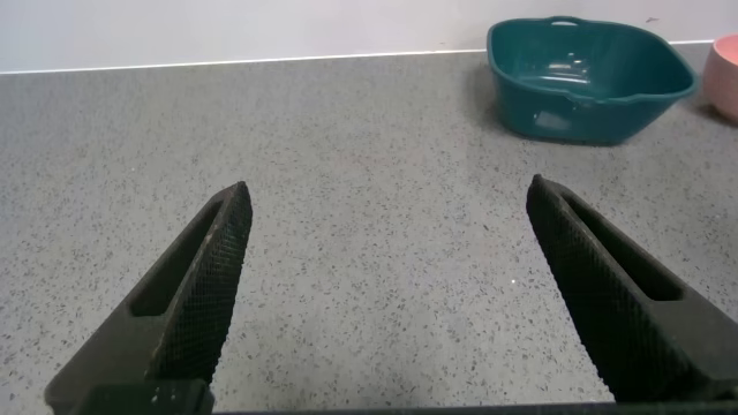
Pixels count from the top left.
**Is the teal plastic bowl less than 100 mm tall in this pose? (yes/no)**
yes

